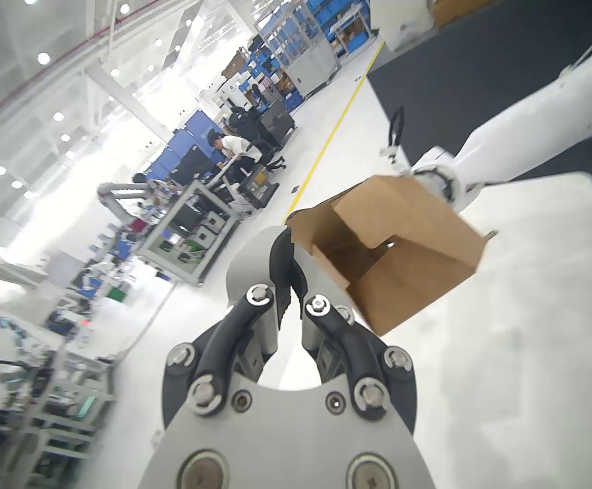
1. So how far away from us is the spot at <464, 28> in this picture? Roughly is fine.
64 cm
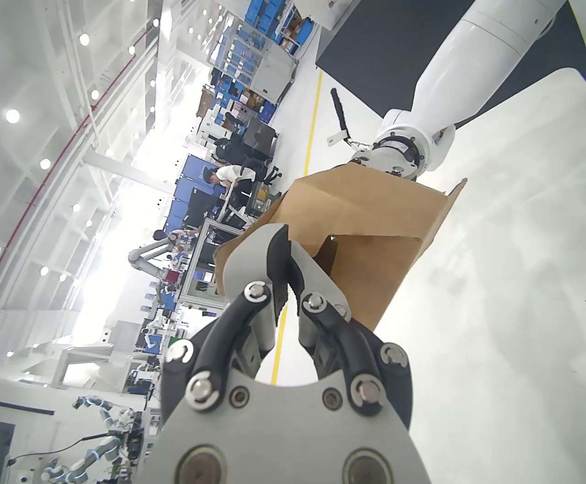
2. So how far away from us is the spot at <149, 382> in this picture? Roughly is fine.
666 cm
